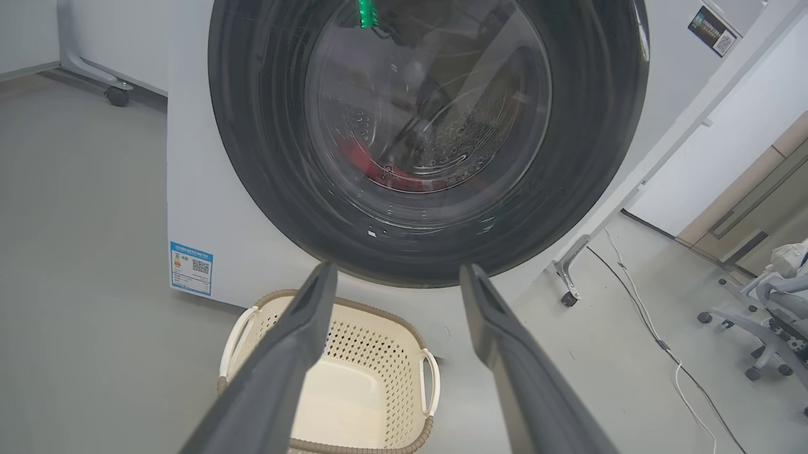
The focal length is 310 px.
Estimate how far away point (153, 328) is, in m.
0.469
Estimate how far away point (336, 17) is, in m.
0.314
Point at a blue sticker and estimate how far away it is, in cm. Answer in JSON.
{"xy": [192, 262], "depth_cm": 47.5}
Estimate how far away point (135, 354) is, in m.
0.431
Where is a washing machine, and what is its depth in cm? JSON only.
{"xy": [318, 86], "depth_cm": 35.6}
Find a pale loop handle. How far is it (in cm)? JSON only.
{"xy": [250, 311], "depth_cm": 40.1}
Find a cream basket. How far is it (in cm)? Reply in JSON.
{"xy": [366, 415], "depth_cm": 50.1}
